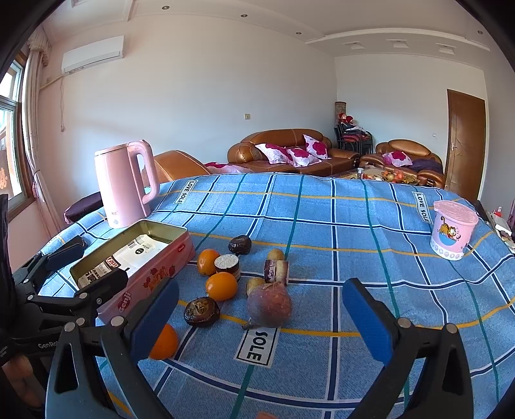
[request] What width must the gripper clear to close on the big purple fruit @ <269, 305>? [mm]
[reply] Something like 45 millimetres.
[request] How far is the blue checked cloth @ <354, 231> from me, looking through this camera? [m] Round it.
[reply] I'd estimate 0.34 metres.
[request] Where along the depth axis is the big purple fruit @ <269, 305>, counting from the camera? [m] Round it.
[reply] It's 0.18 metres away.
